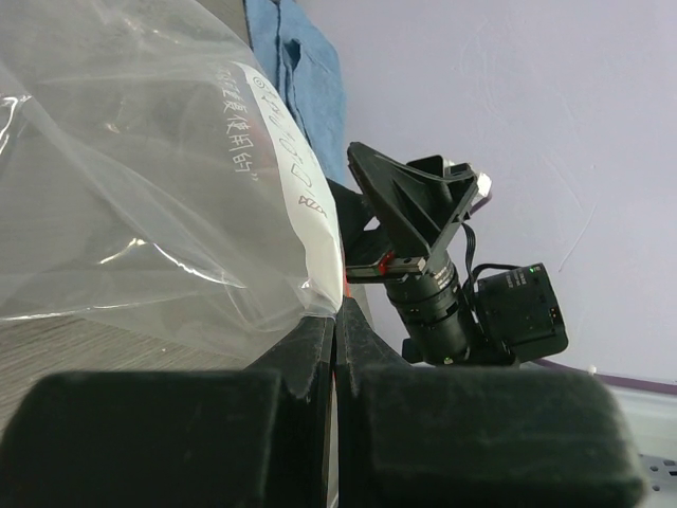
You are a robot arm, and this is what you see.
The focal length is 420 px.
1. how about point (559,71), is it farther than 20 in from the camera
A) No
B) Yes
B
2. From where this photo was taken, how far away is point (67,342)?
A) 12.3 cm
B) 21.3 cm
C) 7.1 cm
B
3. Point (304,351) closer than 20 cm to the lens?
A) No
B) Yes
B
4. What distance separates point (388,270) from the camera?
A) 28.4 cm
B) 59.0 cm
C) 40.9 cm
A
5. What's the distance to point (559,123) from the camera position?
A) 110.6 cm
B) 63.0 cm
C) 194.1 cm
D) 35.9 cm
B
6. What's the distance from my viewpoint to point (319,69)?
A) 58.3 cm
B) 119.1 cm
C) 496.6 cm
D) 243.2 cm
A
